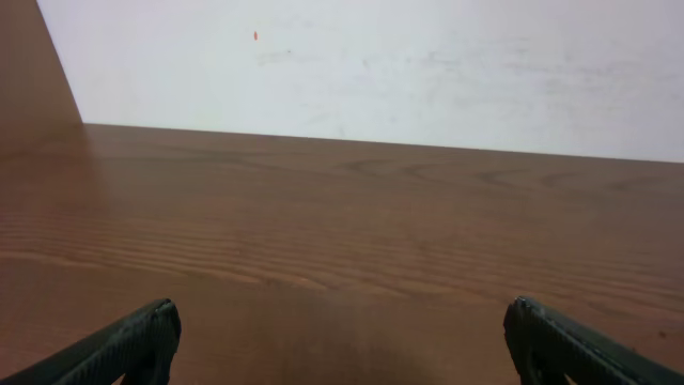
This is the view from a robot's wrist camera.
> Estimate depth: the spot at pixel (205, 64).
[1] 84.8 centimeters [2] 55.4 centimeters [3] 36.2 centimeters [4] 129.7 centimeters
2
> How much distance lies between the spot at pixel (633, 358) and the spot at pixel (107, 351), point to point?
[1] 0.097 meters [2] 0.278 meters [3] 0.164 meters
1
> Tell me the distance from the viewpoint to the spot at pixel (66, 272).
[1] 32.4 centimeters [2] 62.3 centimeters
1
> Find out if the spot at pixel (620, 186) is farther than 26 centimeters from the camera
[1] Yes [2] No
1
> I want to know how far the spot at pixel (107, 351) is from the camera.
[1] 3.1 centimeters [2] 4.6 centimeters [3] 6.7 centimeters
3
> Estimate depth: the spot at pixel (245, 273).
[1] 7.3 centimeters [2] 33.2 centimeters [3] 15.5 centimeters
2
